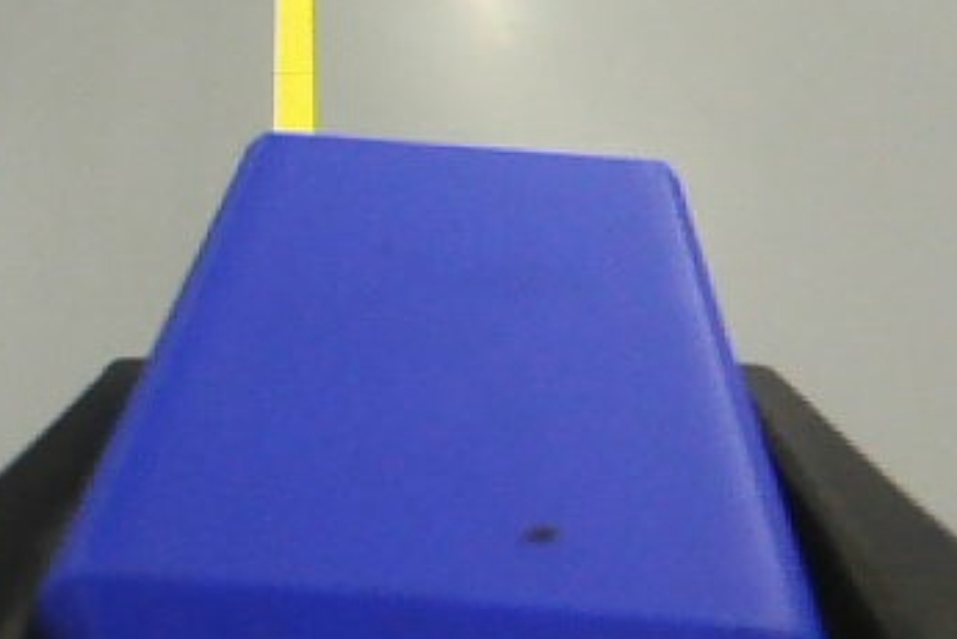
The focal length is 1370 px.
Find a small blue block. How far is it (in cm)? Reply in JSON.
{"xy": [432, 554], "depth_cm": 8.4}
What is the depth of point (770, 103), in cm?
196.5
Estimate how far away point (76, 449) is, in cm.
10.0
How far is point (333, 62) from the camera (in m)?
2.001
